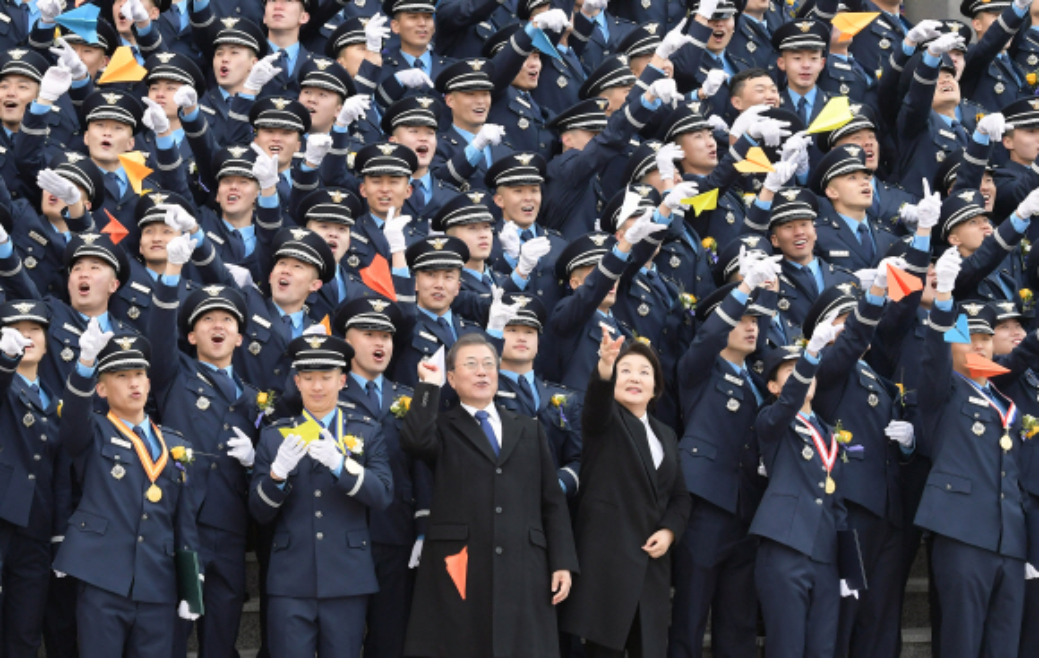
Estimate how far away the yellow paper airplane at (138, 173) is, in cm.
2048.4
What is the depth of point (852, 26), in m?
26.680
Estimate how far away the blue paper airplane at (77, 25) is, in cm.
2289.1
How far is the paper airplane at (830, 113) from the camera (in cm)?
2103.1
